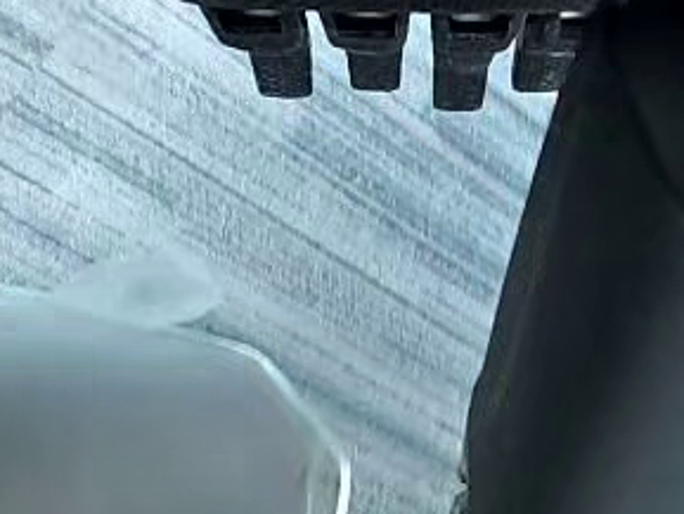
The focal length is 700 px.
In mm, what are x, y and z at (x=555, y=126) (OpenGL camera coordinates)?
(20, 12, -65)

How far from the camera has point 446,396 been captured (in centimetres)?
54.3

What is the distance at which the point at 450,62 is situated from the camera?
13.1cm

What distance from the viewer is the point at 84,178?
478 mm

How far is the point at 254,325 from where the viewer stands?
1.654ft

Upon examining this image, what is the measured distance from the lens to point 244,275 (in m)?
0.50

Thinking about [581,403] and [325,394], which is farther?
[325,394]

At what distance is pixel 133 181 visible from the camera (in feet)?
1.60

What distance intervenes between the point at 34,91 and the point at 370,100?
0.23 meters

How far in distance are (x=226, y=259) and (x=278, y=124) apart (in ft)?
0.34

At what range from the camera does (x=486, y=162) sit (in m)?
0.57

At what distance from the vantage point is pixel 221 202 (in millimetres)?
502

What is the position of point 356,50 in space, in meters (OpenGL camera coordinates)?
(0.003, 0.038, -0.128)

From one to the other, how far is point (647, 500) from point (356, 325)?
470 mm

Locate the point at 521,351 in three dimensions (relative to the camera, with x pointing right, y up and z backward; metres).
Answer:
(0.017, -0.009, -0.064)

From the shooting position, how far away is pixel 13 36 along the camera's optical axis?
0.47 metres

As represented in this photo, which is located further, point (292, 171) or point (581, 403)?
point (292, 171)

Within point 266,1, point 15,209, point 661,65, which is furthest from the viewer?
point 15,209

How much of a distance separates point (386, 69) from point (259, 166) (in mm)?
372

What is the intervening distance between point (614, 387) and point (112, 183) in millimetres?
465

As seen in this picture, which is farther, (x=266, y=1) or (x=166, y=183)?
(x=166, y=183)

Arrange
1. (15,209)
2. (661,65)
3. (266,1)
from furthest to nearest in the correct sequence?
1. (15,209)
2. (266,1)
3. (661,65)

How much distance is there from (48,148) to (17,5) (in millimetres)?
92
